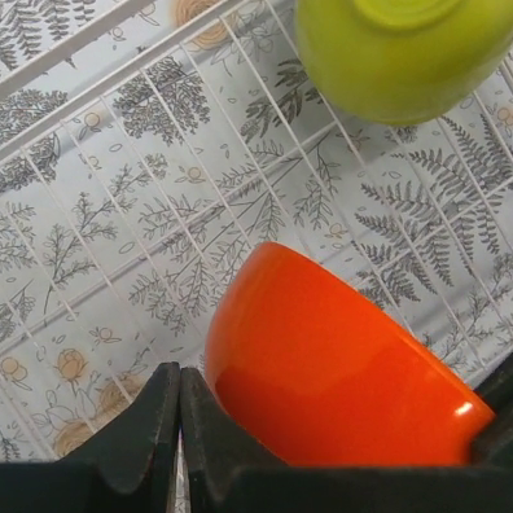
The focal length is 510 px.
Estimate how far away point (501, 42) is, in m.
0.227
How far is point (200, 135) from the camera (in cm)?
32.4
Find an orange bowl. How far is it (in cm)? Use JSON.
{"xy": [311, 368], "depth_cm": 12.0}
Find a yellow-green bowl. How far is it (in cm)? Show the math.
Position in the image: (394, 61)
Opposite edges: (303, 62), (498, 62)
Size in pixels = 498 - 303 = 195 px
Real size: about 9.1 cm
Distance from the camera = focal length * real size / size in pixels = 510 * 9.1 / 195 = 23.8 cm
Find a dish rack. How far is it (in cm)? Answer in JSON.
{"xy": [201, 149], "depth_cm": 32.5}
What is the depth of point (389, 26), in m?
0.219
